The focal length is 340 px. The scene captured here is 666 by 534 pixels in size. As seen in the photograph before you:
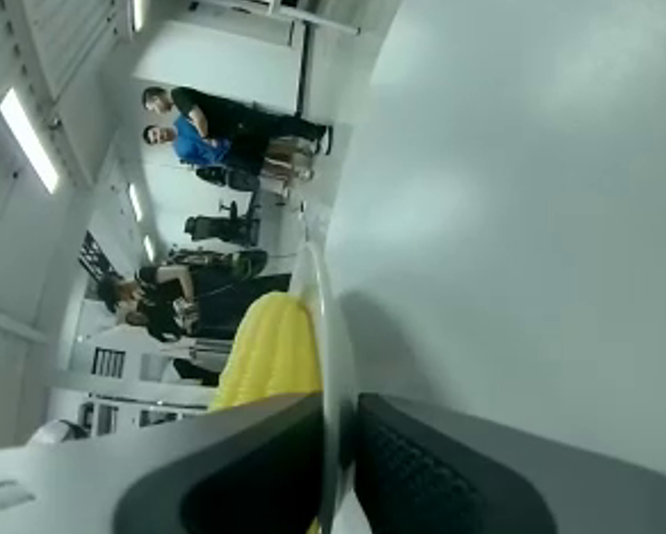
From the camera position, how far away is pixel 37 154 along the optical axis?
2152 millimetres

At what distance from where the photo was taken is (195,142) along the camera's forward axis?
2.742 m

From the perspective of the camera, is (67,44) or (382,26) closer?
(382,26)

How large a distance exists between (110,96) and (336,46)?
299.6cm

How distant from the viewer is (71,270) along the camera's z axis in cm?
341.7

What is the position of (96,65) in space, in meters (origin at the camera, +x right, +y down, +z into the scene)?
(-2.849, -2.320, 3.195)

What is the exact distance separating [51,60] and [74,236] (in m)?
1.967

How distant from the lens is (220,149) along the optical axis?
2770mm

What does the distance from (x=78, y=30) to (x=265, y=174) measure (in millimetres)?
2623

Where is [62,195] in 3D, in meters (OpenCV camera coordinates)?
(-3.128, -0.756, 3.319)

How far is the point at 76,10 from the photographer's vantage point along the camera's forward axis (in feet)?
7.933

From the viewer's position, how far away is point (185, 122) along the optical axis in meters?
2.620

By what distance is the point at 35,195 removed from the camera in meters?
2.753

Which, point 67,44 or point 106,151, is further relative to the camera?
point 106,151

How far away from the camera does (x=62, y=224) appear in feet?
11.275

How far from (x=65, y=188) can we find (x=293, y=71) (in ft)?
10.477

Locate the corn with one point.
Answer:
(265,350)
